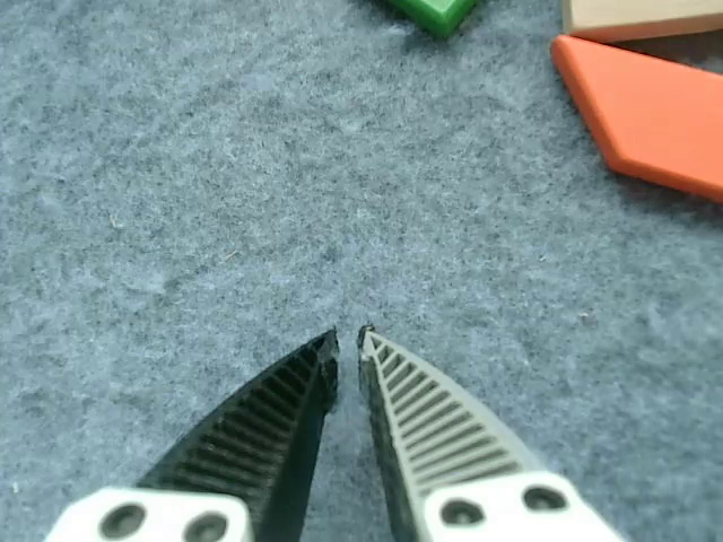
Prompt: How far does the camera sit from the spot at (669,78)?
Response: 11.3 centimeters

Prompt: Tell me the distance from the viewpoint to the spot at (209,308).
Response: 13.9 centimeters

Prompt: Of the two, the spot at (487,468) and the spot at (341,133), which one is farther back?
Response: The spot at (341,133)

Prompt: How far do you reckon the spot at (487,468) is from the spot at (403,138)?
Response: 8.3 centimeters

